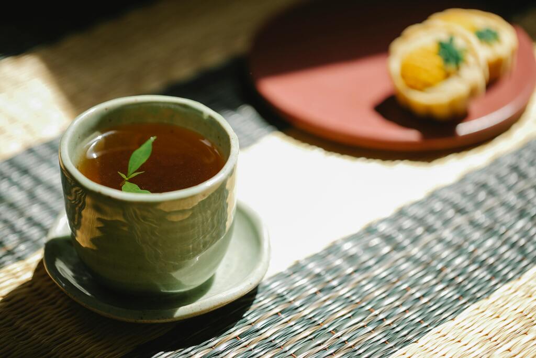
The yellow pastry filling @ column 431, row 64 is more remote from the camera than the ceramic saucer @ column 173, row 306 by 0.128 m.
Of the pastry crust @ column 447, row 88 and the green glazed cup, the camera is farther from the pastry crust.
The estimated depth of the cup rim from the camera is 0.335 m.
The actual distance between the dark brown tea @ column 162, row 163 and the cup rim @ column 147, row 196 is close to 0.044 m.
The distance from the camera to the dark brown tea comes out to 0.377 m.
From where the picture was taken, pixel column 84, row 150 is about 0.369 m away.
